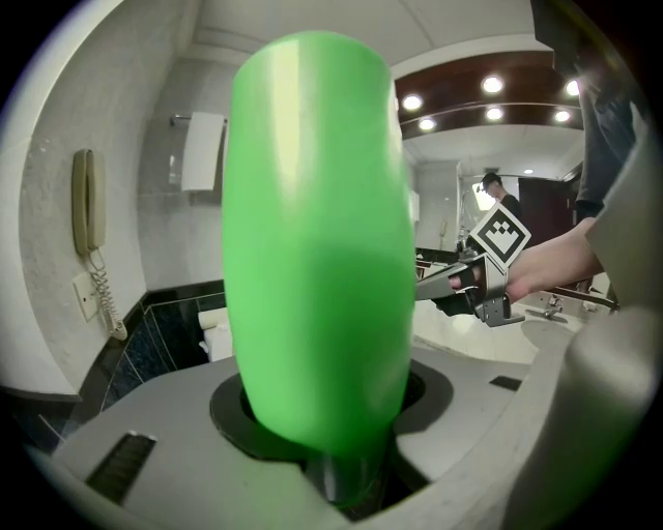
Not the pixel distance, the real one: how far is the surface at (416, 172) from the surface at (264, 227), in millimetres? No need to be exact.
2947

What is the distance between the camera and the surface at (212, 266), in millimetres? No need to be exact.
624

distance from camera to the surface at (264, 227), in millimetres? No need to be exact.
40

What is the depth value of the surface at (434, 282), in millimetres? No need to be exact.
190

